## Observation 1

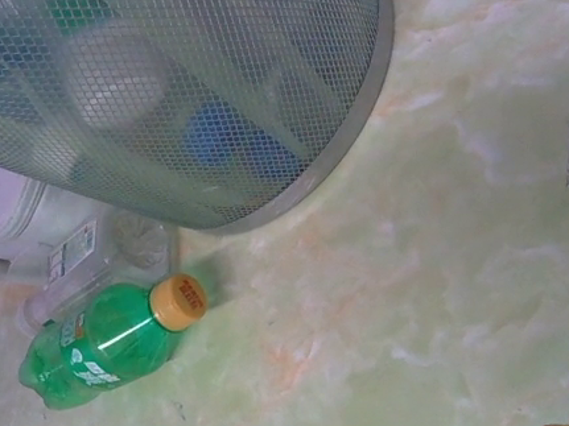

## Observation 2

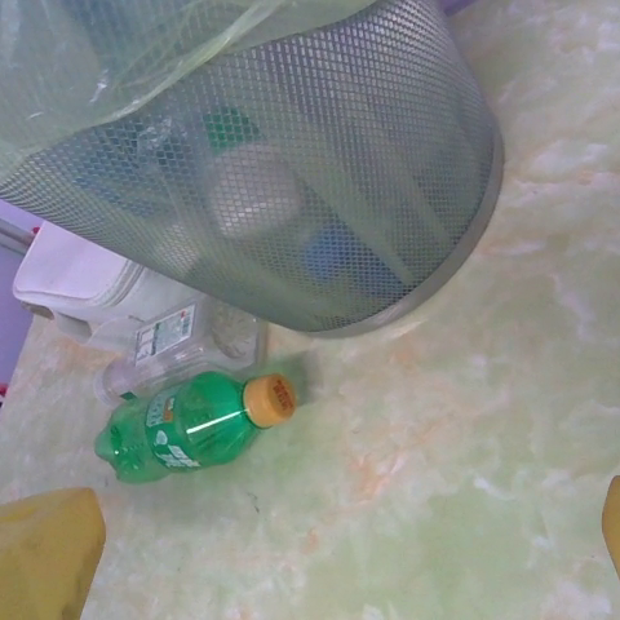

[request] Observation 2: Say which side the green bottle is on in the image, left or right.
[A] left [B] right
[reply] A
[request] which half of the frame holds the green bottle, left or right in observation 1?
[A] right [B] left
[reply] B
